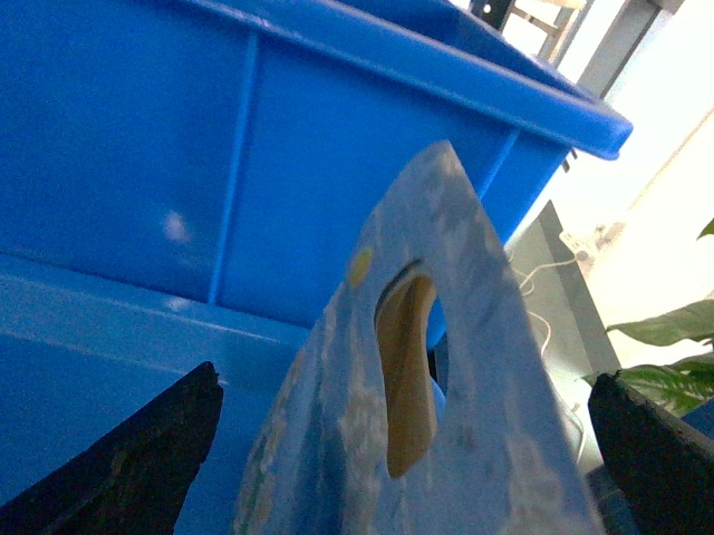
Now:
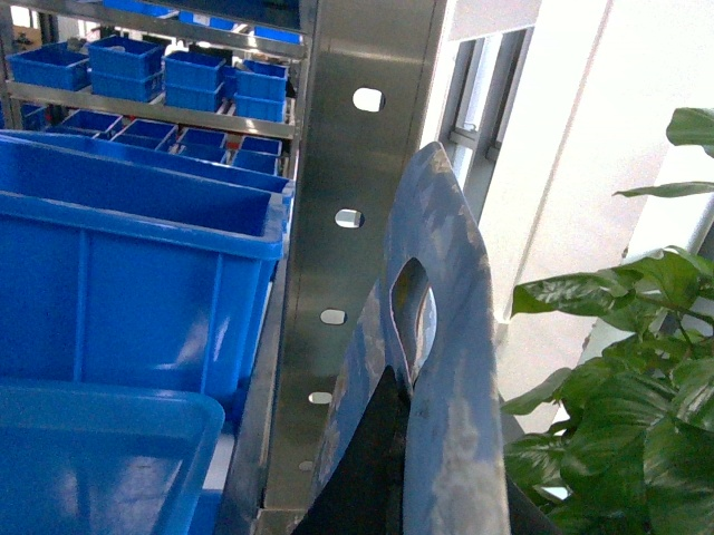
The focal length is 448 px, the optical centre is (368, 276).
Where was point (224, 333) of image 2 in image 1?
hidden
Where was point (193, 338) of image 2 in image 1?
hidden
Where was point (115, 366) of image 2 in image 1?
[272, 291]
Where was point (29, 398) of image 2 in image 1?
[145, 326]
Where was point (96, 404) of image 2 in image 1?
[245, 350]
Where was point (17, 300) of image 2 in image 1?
[121, 165]
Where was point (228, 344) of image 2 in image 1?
hidden
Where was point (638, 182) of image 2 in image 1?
out of view
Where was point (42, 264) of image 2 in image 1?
[168, 102]
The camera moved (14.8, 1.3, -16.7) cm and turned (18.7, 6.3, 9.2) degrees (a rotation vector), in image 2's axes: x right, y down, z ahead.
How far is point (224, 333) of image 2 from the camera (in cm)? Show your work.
Match in image 1: hidden, so can't triangulate
Depth by eye ≈ 37.9 cm
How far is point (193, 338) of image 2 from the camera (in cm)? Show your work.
Match in image 1: hidden, so can't triangulate
Depth by eye ≈ 37.5 cm
